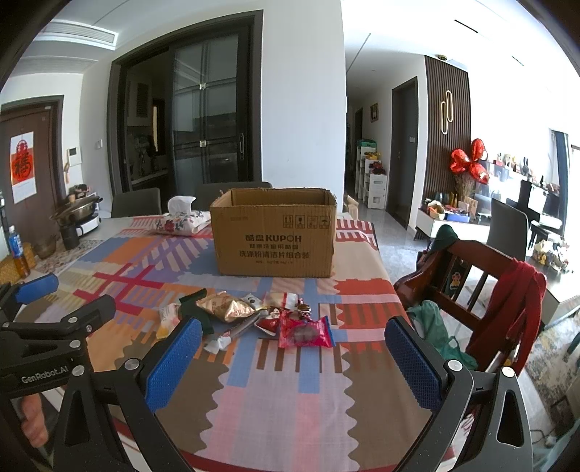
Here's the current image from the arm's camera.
camera depth of the surface at <314, 59>: 1.2 meters.
closest to lens, the surface at <420, 153> or the surface at <370, 158>: The surface at <420, 153>.
depth at the surface at <177, 152>: 1.6 meters.
the surface at <367, 141> camera depth: 3.9 meters.
